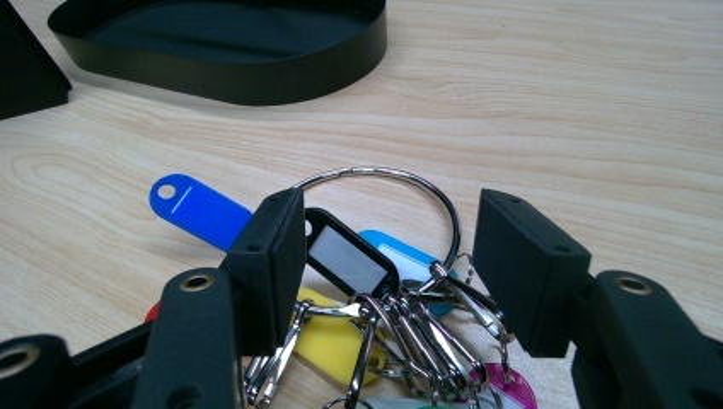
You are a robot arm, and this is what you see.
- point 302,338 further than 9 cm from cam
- yes
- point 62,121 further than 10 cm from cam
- yes
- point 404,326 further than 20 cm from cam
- no
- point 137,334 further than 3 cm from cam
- yes
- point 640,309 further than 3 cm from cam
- yes
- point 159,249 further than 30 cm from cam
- no
